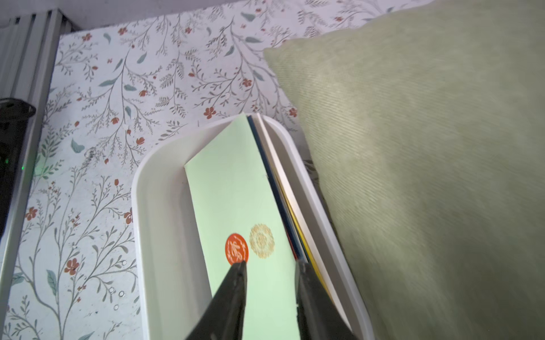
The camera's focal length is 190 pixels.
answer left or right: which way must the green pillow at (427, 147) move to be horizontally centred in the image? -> left
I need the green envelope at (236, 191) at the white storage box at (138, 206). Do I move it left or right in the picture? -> left
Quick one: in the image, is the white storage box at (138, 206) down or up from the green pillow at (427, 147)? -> down
